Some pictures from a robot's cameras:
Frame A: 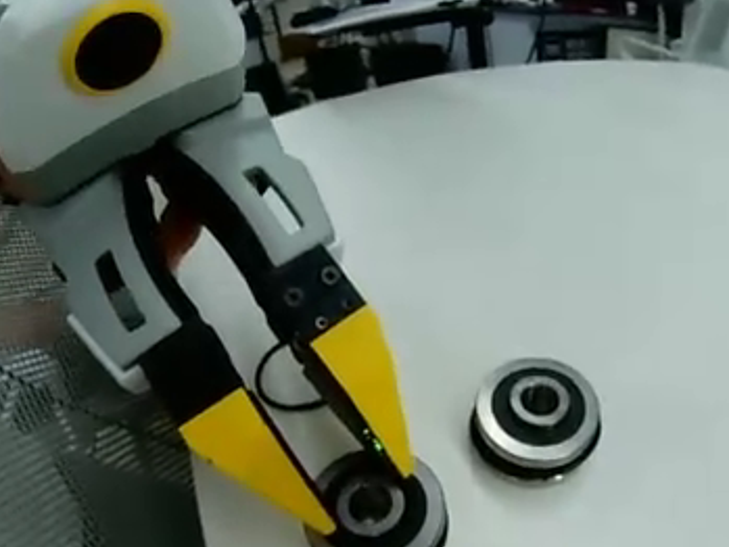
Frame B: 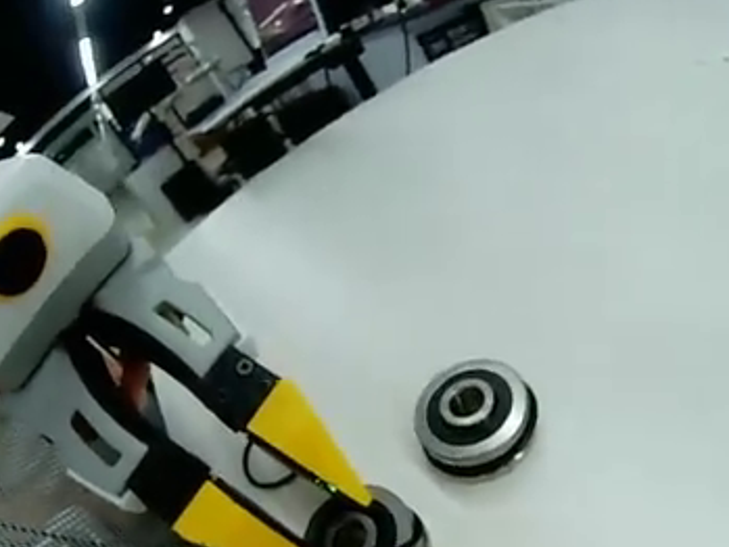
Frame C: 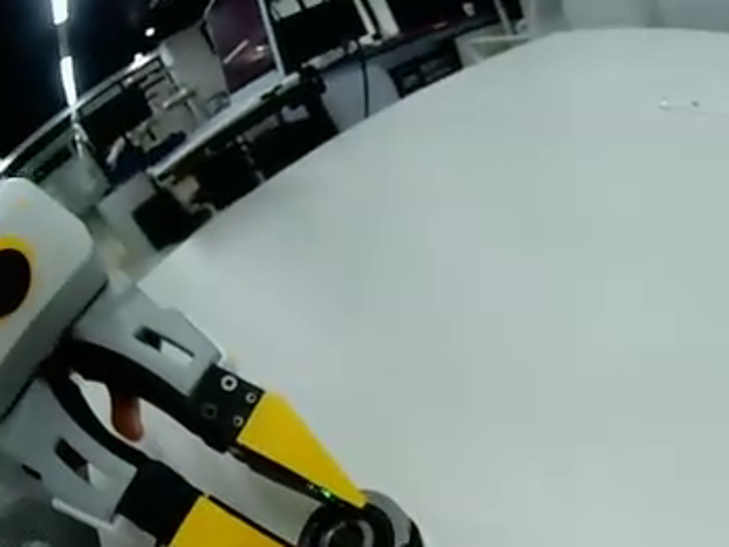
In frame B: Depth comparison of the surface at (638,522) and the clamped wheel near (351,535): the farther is the clamped wheel near (351,535).
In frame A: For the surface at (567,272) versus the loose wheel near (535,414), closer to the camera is the loose wheel near (535,414).
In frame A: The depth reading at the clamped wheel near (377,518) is 0.11 m.
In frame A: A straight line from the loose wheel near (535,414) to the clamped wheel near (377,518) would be 0.06 m long.
